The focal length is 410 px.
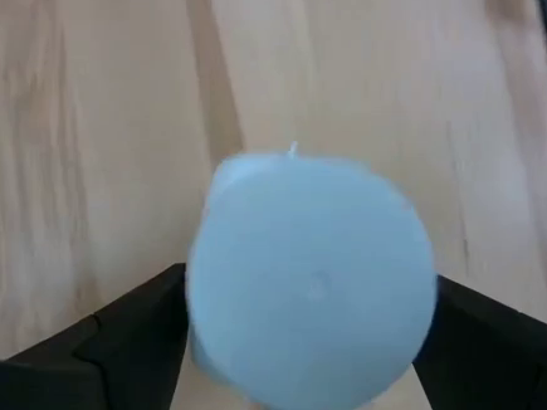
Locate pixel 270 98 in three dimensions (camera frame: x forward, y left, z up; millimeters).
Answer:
(153, 1, 40)

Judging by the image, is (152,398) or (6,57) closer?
(152,398)

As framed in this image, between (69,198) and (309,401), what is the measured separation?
0.107 metres

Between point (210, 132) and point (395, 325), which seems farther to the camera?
point (210, 132)

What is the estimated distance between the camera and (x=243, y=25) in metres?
0.153

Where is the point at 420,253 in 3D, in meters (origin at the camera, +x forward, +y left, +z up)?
(0.076, -0.027, -0.009)

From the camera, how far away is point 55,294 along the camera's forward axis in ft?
0.438

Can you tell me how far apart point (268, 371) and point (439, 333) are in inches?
1.47

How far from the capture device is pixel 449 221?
0.530 ft

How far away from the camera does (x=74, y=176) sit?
0.452 feet

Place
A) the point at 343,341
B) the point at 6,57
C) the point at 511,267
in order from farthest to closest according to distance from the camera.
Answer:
1. the point at 511,267
2. the point at 6,57
3. the point at 343,341

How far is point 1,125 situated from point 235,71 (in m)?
0.084

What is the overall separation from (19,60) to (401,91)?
14.1 cm

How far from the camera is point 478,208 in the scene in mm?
164

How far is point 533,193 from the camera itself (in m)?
0.169

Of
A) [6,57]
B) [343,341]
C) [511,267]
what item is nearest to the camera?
[343,341]

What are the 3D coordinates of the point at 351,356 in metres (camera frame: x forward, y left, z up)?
(0.074, -0.014, -0.027)

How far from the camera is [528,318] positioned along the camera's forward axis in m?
0.074

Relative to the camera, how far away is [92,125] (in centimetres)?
14.0

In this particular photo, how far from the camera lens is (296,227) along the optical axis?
7.4cm

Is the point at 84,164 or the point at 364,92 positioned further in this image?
the point at 364,92

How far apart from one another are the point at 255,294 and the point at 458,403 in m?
0.045

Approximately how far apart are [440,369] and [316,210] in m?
0.044
